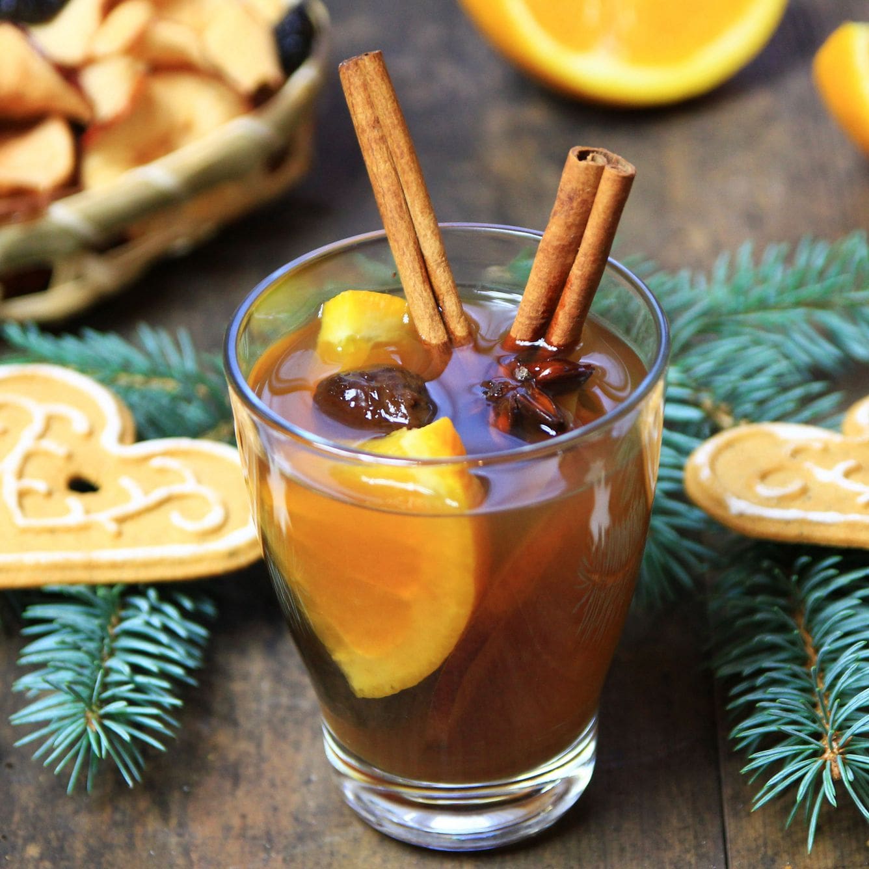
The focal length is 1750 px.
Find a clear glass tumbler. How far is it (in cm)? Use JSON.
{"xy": [455, 585], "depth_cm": 29.0}
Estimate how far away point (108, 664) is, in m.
0.344
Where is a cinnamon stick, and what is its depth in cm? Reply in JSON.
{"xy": [403, 202], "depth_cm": 31.8}
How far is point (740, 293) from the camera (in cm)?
42.5
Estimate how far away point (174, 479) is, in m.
0.369
